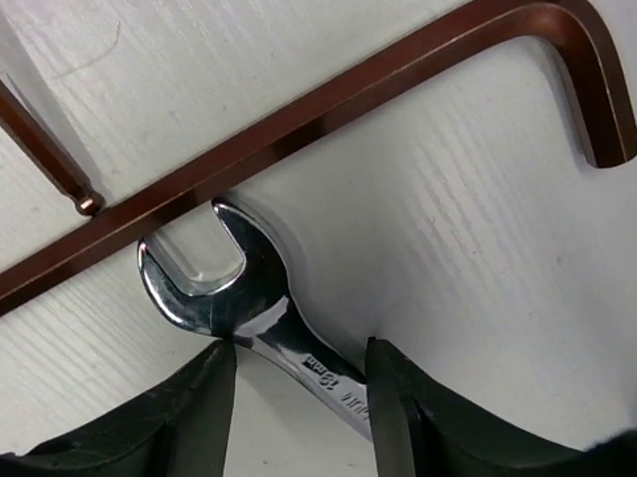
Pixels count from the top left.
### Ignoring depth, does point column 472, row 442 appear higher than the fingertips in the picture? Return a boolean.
False.

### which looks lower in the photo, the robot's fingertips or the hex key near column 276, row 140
The robot's fingertips.

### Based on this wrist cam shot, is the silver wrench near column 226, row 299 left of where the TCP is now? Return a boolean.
True

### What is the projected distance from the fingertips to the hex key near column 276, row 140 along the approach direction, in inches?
0.6 inches.

